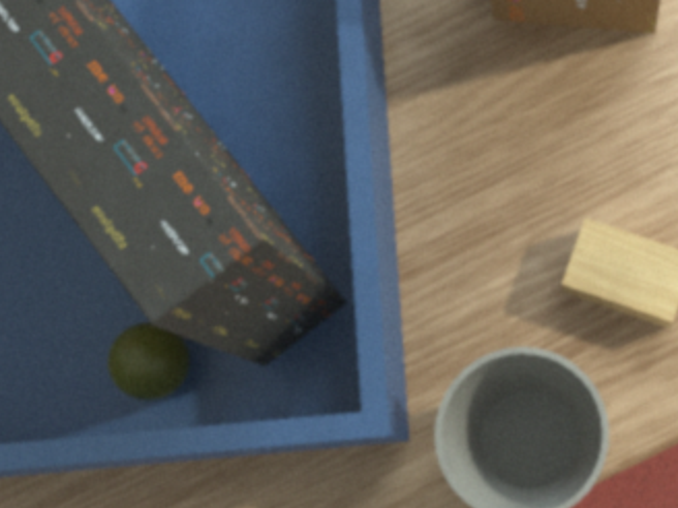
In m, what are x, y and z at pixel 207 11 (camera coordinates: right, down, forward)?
(-0.070, -0.132, 0.762)

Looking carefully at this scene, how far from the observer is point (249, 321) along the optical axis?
2.055 ft

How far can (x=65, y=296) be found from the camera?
0.75 meters

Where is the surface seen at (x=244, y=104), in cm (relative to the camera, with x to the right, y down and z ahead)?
(-4.9, -8.0, 74.9)

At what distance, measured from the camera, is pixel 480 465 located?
2.233ft

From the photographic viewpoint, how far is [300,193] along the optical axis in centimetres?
73.6

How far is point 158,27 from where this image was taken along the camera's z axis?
0.77 metres

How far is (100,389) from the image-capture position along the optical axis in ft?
2.42

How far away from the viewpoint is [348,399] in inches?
28.06

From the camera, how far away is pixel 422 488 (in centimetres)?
70.1

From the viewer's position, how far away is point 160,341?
699 millimetres
